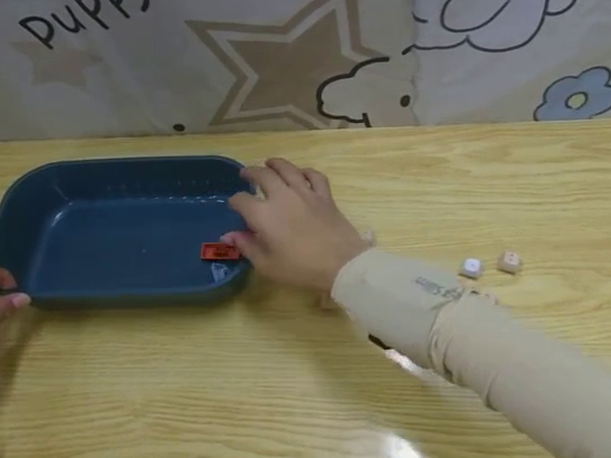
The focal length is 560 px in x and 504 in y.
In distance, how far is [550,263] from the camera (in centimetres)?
54.0

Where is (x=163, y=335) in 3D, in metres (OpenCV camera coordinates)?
(-0.130, 0.108, 0.515)

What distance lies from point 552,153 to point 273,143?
1.035ft

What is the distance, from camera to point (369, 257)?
1.252 ft

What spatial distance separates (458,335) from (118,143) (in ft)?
1.53

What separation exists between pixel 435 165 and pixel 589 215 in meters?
0.17

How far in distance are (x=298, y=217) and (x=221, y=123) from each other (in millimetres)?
280

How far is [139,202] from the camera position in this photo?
0.62m

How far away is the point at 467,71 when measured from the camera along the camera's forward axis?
0.59 m

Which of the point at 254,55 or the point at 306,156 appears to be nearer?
the point at 254,55

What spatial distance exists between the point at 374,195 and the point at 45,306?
1.143 ft

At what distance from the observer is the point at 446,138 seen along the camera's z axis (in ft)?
2.08

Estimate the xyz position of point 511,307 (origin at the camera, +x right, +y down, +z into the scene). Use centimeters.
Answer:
(18.9, 7.9, 51.3)

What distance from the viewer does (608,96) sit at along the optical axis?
0.61 metres

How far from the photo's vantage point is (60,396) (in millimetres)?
486

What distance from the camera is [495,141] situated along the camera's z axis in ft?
2.06

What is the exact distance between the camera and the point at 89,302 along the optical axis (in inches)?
21.02

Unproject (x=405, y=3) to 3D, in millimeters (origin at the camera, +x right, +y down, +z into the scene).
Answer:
(93, -234, 507)

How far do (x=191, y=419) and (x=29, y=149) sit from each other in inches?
15.26
